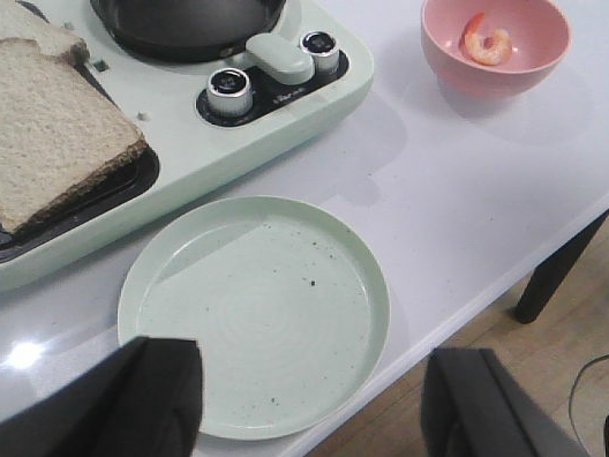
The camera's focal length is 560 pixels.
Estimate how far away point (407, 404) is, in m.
1.164
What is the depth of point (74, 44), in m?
0.435
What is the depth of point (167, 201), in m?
0.405
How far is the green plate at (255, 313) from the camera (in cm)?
40.8
